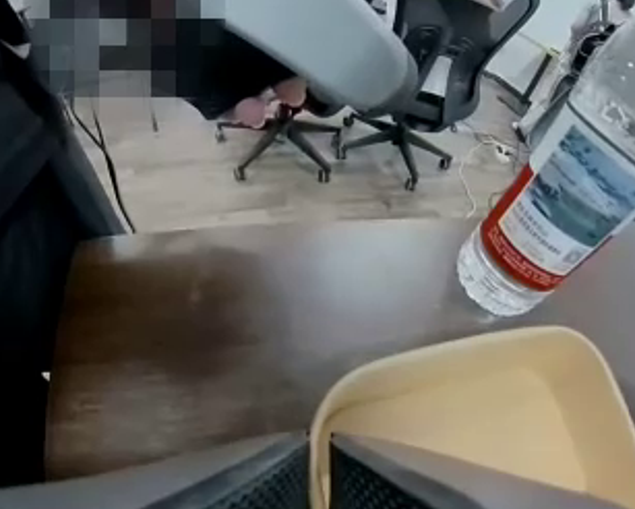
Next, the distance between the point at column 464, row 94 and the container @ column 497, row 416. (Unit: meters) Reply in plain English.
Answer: The distance from the point at column 464, row 94 to the container @ column 497, row 416 is 1.443 meters.
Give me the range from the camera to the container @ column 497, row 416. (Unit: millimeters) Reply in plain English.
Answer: From the lens, the container @ column 497, row 416 is about 138 millimeters away.
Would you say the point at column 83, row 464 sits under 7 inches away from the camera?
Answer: Yes
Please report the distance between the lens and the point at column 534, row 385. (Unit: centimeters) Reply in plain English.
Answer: Measured from the camera, the point at column 534, row 385 is 14.3 centimeters away.
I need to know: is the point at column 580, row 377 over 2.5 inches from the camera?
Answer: Yes
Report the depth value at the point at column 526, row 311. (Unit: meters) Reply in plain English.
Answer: Along the camera's viewing axis, the point at column 526, row 311 is 0.189 meters out.
